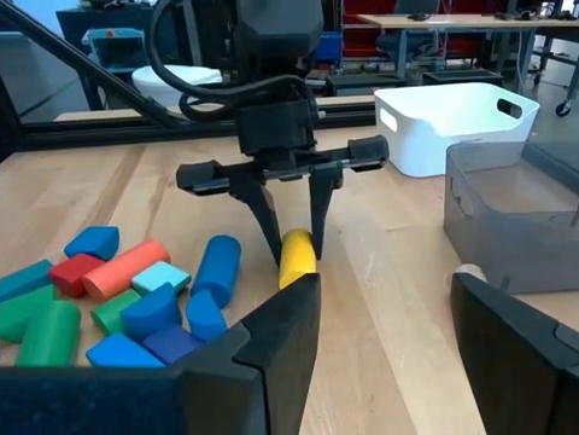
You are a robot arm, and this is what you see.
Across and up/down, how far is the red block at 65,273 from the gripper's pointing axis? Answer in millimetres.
left 239mm / down 95mm

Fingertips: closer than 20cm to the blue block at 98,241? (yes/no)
no

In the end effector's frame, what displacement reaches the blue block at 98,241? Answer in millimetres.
left 237mm / down 86mm / forward 226mm

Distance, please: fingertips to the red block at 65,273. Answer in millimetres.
315mm

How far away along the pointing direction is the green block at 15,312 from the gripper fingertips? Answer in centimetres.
14.1cm

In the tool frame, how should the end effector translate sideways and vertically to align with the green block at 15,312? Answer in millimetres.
left 251mm / down 105mm

